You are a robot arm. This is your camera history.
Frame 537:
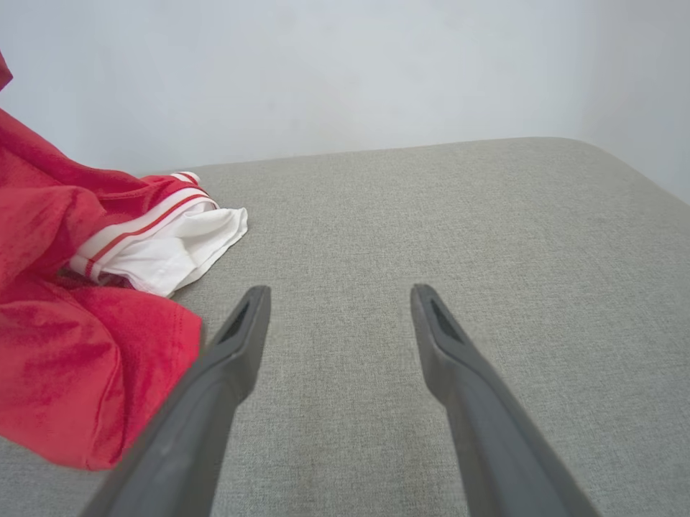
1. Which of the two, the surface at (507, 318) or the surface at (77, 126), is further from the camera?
The surface at (77, 126) is farther.
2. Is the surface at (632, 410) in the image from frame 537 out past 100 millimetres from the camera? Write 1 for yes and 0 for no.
1
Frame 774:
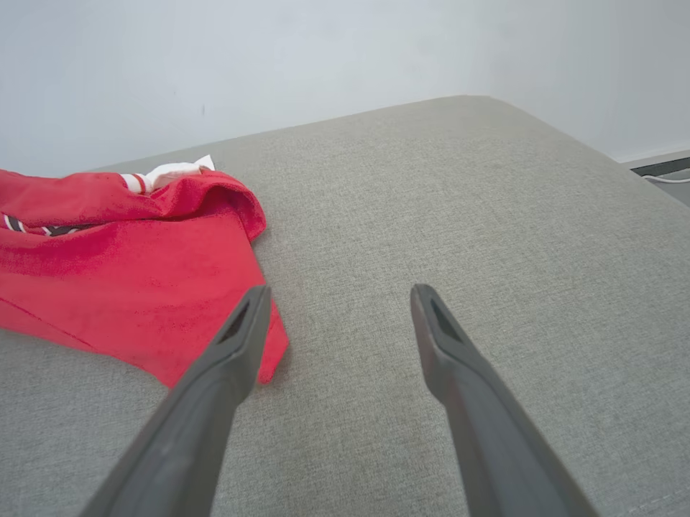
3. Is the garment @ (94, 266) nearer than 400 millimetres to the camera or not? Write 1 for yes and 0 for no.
1
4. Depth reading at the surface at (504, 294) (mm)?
It's roughly 217 millimetres from the lens.
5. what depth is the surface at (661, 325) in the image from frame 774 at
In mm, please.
About 199 millimetres from the camera.
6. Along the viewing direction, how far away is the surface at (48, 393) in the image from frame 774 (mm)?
I'd estimate 194 millimetres.
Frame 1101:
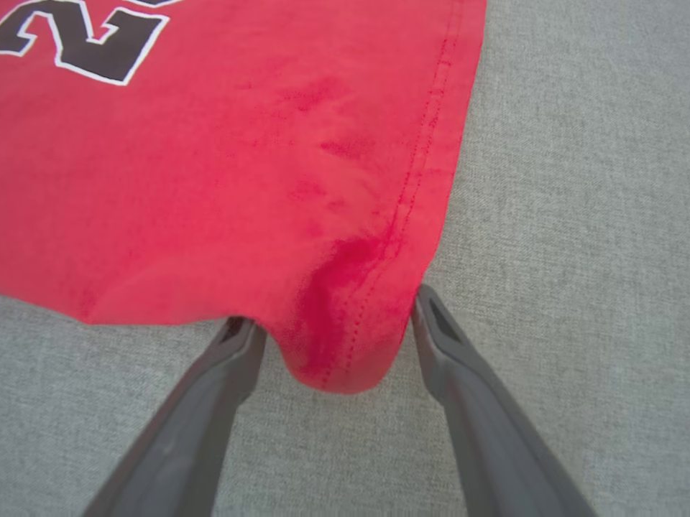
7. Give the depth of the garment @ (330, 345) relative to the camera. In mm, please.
Its depth is about 114 millimetres.
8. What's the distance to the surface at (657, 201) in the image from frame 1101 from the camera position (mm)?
Maybe 142 millimetres.
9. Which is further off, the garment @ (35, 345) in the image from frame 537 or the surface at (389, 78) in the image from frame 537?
The more distant is the surface at (389, 78) in the image from frame 537.
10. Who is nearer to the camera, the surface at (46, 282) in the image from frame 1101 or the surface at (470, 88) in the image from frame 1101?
The closer one is the surface at (46, 282) in the image from frame 1101.
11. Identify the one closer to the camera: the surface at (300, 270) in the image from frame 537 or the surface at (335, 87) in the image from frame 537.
Should be the surface at (300, 270) in the image from frame 537.
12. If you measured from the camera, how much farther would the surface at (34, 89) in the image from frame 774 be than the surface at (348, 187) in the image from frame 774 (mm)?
My estimate is 196 millimetres.
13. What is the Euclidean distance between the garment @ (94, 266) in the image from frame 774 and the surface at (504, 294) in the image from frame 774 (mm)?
That's roughly 263 millimetres.
